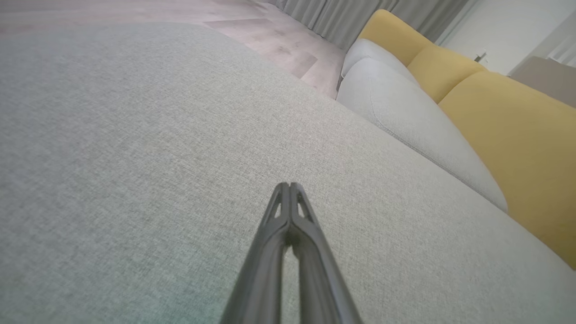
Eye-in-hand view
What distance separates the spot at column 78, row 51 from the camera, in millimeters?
~193 millimeters
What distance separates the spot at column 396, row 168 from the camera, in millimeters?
~297 millimeters
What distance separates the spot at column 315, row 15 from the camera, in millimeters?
~3100 millimeters
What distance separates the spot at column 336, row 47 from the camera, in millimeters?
~3105 millimeters
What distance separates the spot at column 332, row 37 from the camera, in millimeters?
~3197 millimeters
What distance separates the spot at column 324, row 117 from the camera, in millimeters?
~311 millimeters
